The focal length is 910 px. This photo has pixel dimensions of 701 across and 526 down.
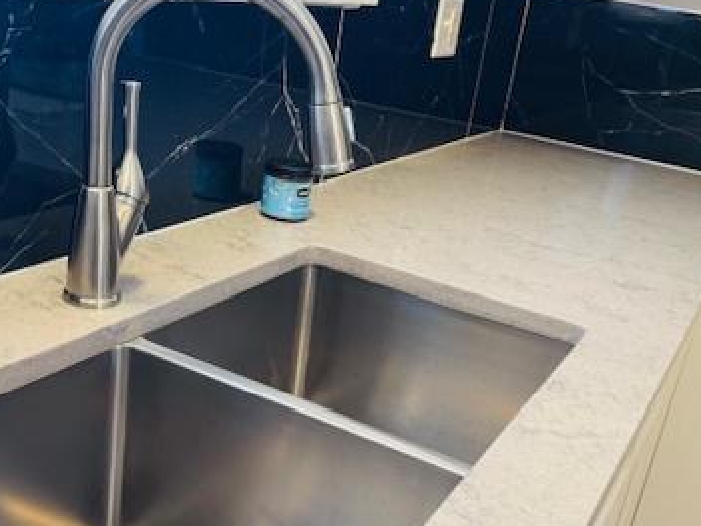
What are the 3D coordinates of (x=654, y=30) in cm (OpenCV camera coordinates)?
(72, -55, 221)

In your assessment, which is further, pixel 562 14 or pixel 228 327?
pixel 562 14

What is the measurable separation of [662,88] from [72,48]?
1.60 meters

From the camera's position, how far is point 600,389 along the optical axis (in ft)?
3.13

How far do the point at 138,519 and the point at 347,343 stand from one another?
43cm

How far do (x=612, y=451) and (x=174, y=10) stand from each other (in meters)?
0.75

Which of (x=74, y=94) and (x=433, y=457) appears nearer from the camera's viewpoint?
(x=433, y=457)

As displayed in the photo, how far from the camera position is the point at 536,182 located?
6.27ft

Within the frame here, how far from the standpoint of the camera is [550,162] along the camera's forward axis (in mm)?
2140

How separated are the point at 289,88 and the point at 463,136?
0.86 metres

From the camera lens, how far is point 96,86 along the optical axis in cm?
90

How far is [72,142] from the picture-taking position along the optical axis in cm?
108

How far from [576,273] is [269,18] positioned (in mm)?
582

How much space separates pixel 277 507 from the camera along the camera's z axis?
0.96 meters

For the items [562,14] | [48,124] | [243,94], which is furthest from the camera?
[562,14]

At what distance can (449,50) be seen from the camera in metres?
1.97

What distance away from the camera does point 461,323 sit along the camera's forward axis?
1.22 m

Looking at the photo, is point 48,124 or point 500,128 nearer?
point 48,124

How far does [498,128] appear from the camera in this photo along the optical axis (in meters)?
2.41

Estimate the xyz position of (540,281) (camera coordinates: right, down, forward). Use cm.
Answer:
(27, 3, 127)

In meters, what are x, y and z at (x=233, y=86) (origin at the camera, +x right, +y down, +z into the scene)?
(-0.17, -0.25, 1.31)

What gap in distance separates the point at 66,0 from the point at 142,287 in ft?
1.07

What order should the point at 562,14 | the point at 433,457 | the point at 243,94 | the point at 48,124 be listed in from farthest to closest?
the point at 562,14
the point at 243,94
the point at 48,124
the point at 433,457
